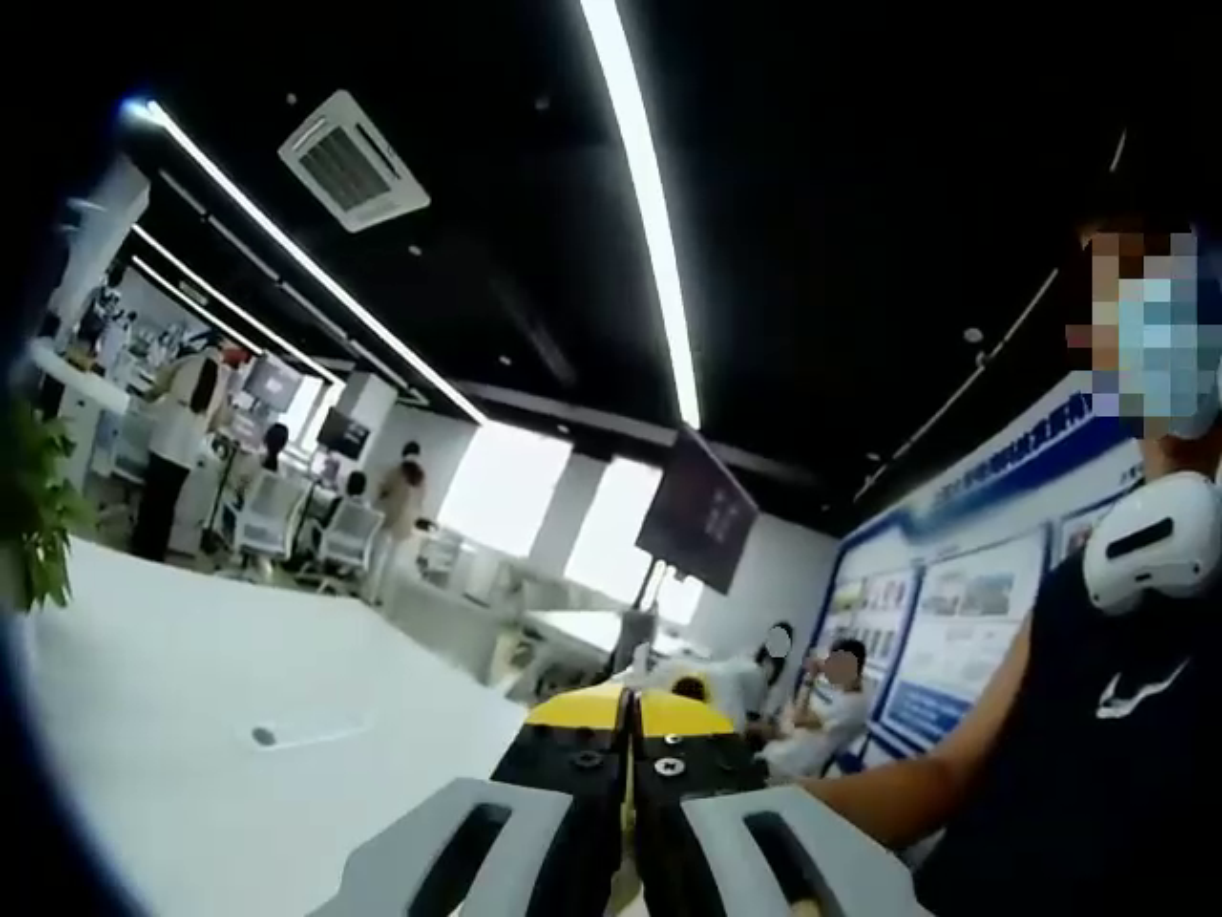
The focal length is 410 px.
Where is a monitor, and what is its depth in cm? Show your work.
Pixel: (701, 514)
Endpoints: (679, 572), (721, 463)
Apparent size = √((721 − 679)² + (572 − 463)²) = 117 px
True size ≈ 34.7 cm
Distance = focal length × true size / apparent size = 410 × 34.7 / 117 = 121.6 cm
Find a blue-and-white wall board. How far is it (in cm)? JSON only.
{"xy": [936, 583], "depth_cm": 182.8}
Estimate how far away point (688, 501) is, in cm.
110.0
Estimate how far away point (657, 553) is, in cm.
103.7
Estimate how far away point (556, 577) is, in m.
4.638
